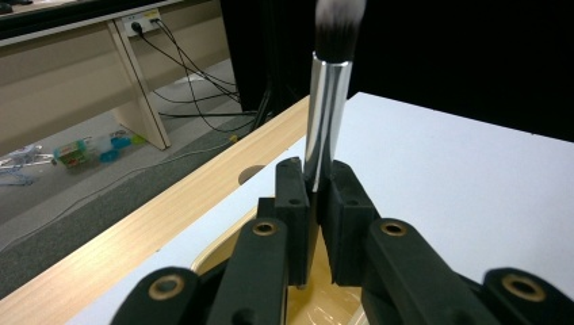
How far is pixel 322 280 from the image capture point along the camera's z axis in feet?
0.785

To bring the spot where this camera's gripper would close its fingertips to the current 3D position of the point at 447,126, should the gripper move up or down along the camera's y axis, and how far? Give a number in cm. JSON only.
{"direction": "up", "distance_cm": 5.8}

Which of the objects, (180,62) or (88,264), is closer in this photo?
(88,264)

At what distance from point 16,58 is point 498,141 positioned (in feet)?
4.824

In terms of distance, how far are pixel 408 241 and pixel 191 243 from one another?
0.870ft

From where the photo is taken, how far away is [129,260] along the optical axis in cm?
30.8

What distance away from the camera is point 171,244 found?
29.3cm

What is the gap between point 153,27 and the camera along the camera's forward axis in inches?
51.99

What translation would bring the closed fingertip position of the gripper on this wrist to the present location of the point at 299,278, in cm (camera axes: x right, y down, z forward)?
(-0.6, 2.5, -3.1)

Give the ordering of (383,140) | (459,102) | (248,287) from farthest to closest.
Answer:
1. (459,102)
2. (383,140)
3. (248,287)

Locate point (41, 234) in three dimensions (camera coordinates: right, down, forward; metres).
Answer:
(-1.039, 0.305, 1.233)

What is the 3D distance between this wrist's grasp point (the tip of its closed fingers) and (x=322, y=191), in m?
0.019

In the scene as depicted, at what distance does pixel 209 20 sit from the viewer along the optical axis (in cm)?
151.1

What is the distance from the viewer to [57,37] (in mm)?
1113

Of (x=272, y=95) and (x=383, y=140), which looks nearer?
(x=383, y=140)

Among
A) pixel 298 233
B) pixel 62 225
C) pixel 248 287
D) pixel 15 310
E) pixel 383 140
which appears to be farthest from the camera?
pixel 62 225

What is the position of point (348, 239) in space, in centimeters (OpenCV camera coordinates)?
(1.7, 2.1, 8.0)

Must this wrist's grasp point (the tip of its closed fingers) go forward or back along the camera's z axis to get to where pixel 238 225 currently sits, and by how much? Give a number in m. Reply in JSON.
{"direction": "forward", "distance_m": 0.050}

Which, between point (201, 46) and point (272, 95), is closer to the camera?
point (272, 95)

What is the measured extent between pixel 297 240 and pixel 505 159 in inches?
14.47

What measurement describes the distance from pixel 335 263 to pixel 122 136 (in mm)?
1974

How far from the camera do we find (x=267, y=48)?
125.6cm

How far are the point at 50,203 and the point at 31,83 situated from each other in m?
0.578

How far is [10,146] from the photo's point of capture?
115.7 centimetres

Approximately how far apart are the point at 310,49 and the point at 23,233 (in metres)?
1.456

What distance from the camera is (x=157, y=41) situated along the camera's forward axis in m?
1.367

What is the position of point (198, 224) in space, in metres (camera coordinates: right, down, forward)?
(-0.094, 0.065, 0.312)
